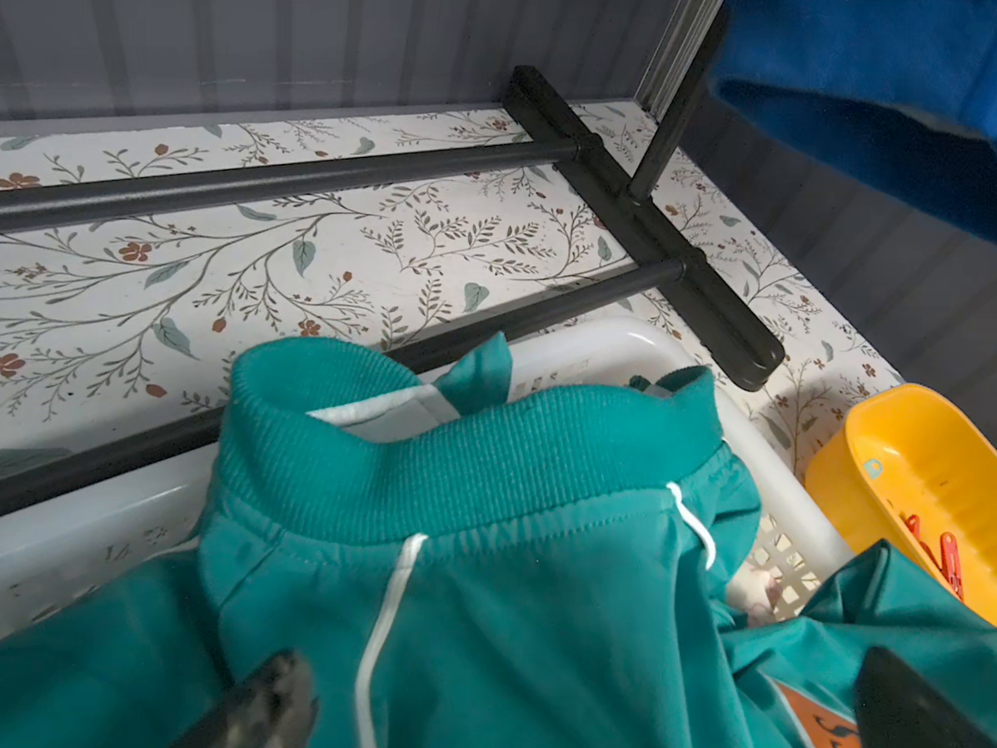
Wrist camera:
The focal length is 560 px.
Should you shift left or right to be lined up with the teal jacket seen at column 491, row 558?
Left

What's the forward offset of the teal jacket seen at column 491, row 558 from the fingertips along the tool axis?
5.4 cm

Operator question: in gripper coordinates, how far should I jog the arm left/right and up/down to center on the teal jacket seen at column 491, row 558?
2.4 cm to the left, 3.0 cm down

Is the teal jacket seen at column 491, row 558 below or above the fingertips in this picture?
Above

